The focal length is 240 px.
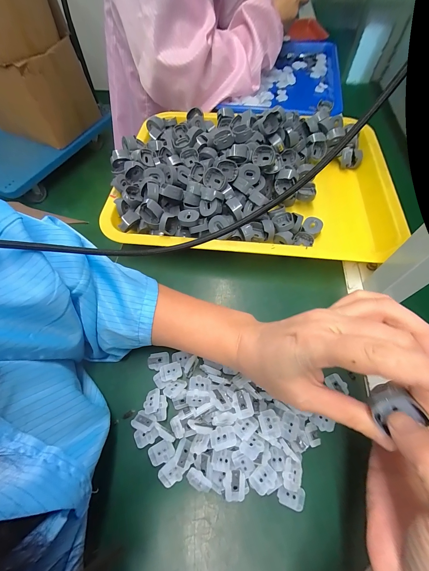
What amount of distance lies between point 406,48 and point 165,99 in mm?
2262

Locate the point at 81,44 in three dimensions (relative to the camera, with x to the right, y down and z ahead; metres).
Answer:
(-0.751, -1.359, 1.360)

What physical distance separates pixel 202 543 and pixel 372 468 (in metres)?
0.141

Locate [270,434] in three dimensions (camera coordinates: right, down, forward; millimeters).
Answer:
(47, 125, 202)

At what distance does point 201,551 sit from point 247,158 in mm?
394

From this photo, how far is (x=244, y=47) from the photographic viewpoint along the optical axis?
438 mm

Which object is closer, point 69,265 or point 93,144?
point 69,265

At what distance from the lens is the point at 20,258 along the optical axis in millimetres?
174

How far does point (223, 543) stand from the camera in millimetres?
188

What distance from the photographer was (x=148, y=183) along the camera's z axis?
0.961 ft

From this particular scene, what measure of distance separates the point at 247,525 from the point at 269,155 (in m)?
0.384

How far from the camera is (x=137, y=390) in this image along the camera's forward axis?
0.243m

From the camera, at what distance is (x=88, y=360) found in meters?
0.251

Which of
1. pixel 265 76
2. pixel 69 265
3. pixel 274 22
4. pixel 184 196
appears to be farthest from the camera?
pixel 265 76

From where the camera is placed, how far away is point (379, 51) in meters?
1.664

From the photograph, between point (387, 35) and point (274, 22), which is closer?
point (274, 22)

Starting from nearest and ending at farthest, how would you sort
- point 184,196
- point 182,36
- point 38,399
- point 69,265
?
1. point 38,399
2. point 69,265
3. point 184,196
4. point 182,36

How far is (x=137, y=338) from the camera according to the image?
0.225 metres

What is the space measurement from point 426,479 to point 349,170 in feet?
1.346

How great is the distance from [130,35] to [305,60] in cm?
41.3

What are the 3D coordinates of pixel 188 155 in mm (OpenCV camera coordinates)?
(-35, -179, 333)

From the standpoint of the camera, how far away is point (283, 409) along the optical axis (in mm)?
217
